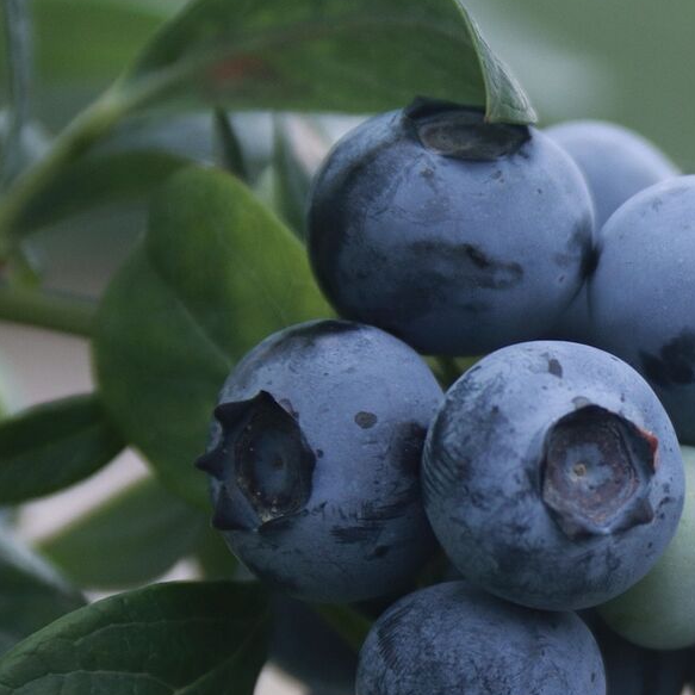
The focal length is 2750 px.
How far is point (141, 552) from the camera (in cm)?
18.6
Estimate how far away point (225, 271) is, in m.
0.155
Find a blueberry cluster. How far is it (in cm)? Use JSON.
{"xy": [627, 476], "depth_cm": 14.2}
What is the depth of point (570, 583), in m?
0.142
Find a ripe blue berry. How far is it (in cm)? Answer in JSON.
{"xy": [324, 460], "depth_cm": 14.2}
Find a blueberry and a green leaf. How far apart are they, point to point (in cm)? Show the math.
Blueberry: at (448, 228), depth ≈ 14.6 cm
Green leaf: at (322, 35), depth ≈ 15.8 cm
Offset in the image plane ≈ 1.5 cm
Depth offset = 15.8 - 14.6 = 1.2 cm
Straight-line distance = √(offset in the image plane² + depth offset²) = √(1.5² + 1.2²) = 1.9 cm
